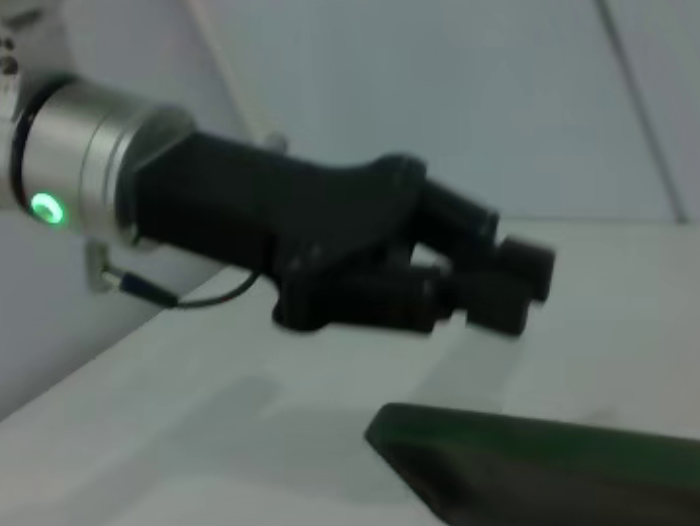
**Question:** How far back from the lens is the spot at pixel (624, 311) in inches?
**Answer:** Maybe 23.0 inches.

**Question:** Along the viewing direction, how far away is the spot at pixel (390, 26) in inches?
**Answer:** It's 31.0 inches away.

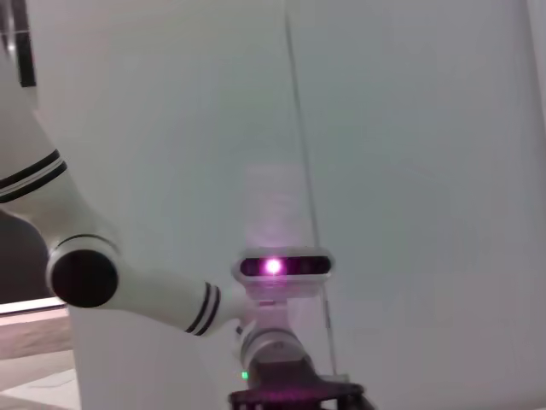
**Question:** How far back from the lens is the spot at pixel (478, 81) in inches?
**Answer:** Maybe 31.1 inches.

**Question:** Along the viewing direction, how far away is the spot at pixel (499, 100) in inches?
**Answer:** It's 31.2 inches away.

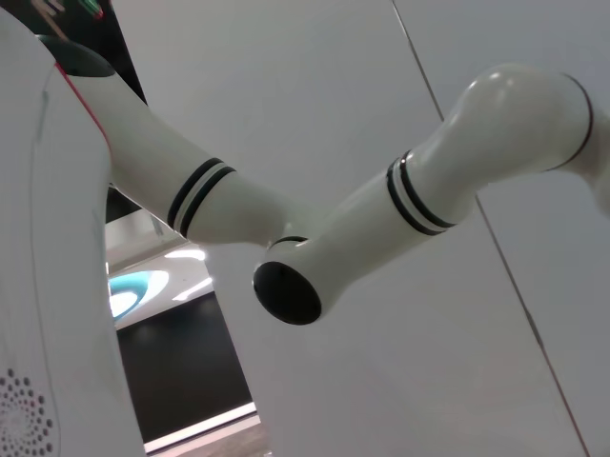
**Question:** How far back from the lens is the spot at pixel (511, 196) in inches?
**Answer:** Maybe 29.4 inches.

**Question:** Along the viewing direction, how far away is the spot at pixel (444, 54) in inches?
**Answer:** It's 30.2 inches away.

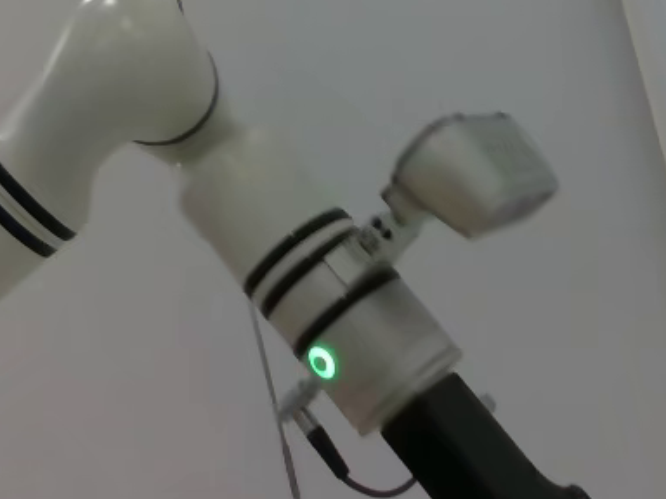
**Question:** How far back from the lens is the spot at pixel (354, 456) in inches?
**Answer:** Maybe 32.6 inches.

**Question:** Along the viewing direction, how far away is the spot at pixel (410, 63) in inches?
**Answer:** It's 33.5 inches away.

